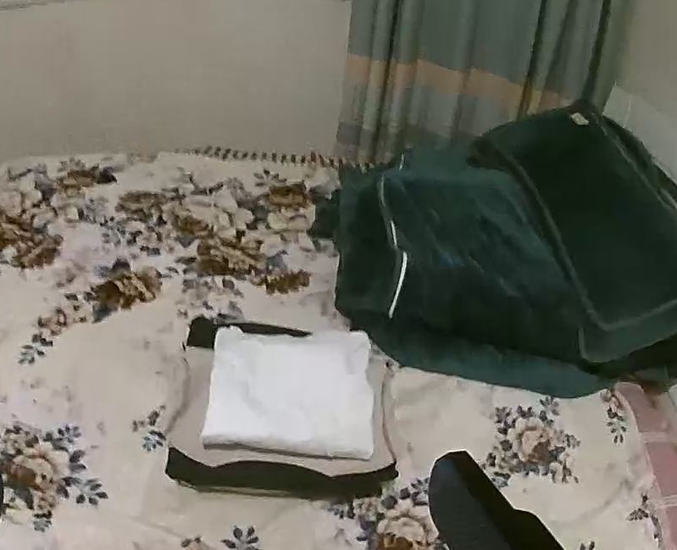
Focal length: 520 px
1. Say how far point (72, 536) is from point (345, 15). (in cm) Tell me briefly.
Between point (72, 536) and point (345, 15), the distance is 155.4 centimetres.
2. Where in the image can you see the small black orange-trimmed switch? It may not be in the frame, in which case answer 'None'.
None
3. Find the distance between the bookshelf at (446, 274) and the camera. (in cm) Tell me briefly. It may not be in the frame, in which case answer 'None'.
None
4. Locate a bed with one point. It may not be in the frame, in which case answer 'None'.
(74, 373)
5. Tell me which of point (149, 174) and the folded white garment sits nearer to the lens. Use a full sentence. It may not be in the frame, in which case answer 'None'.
Point (149, 174) and the folded white garment differ in depth, and the closer of them is the folded white garment.
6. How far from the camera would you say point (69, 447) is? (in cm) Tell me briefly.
The distance from the camera to point (69, 447) is 69.2 centimetres.
